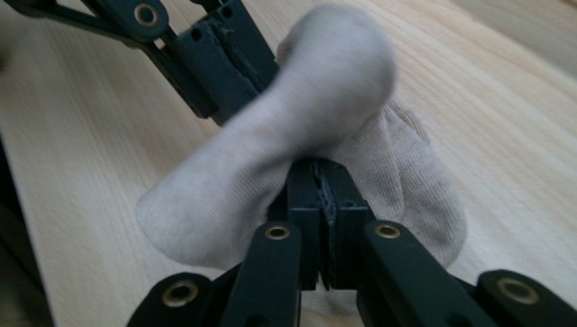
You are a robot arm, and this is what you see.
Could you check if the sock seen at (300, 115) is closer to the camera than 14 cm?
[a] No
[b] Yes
b
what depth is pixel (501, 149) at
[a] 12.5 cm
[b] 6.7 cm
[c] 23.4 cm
a
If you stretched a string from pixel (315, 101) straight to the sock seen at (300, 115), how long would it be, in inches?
0.2 in
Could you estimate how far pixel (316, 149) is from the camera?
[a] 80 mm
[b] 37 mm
a
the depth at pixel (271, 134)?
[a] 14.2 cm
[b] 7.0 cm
b
